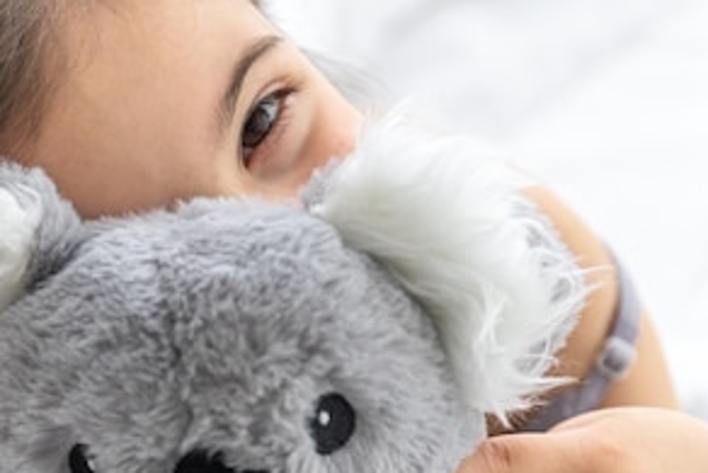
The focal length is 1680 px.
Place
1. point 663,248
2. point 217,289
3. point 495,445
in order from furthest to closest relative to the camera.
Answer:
point 663,248, point 495,445, point 217,289

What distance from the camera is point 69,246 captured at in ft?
1.77

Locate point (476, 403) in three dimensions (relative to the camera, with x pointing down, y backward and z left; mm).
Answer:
(55, -551, -40)

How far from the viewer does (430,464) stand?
1.75 feet

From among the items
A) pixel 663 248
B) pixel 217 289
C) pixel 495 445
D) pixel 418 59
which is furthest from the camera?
pixel 418 59

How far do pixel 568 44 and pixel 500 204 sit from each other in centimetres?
83

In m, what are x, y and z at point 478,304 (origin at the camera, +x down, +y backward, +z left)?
(0.02, -0.53, -0.04)

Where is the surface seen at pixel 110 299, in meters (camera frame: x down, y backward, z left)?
(0.02, -0.51, 0.07)

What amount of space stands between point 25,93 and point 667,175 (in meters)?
0.65

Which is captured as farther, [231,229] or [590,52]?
[590,52]

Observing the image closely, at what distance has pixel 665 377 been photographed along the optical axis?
79 cm

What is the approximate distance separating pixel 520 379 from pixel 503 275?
0.04 meters

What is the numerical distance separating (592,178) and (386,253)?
2.23 feet

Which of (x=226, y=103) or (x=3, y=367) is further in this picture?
(x=226, y=103)

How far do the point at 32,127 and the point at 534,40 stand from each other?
2.63ft

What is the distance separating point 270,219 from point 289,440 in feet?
0.26

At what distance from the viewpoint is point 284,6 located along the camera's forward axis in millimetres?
1158

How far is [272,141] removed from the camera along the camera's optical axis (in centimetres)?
65

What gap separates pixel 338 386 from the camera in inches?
19.8

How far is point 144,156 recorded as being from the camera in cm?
60

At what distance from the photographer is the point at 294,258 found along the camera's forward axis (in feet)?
1.68

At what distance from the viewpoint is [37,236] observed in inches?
20.9
